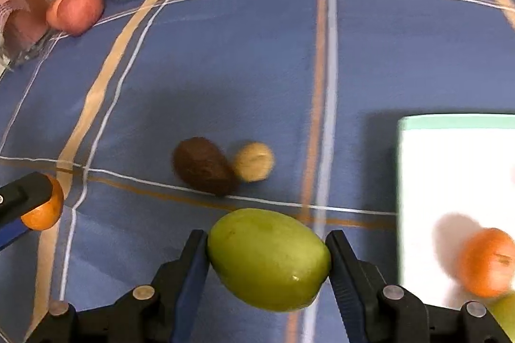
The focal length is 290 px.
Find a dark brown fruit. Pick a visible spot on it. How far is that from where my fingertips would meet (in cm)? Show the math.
Where the fingertips would meet: at (267, 242), depth ≈ 12.9 cm
Dark brown fruit: at (201, 164), depth ≈ 17.4 cm
Ahead = object depth − fingertip depth = 17.4 − 12.9 = 4.5 cm
Right of the fingertips ≈ -4.0 cm
Down from the fingertips ≈ -3.5 cm
Total distance = √(ahead² + right² + down²) = √(4.5² + (-4.0)² + (-3.5)²) = 7.0 cm
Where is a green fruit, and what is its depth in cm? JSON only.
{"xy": [272, 263], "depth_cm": 9.4}
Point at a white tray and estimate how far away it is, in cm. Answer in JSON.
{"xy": [486, 177], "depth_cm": 15.1}
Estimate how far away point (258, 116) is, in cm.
20.8
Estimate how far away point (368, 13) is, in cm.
22.6
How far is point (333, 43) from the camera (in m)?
0.219
